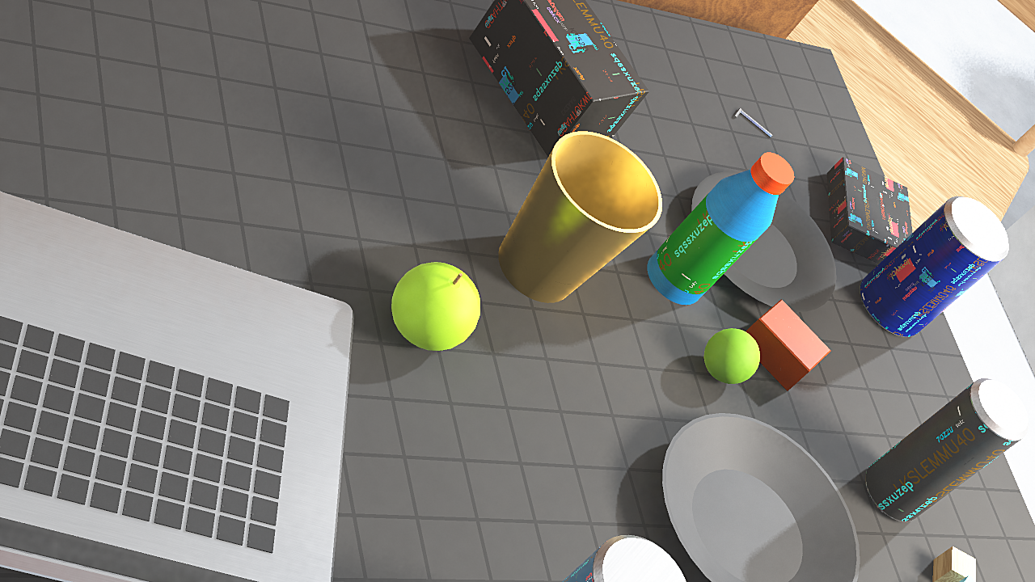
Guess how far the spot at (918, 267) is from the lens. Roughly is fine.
1.4 m.

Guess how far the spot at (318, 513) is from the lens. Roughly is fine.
1.0 m.

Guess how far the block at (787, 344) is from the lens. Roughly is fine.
1.3 m.

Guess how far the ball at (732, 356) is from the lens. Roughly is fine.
1.2 m.

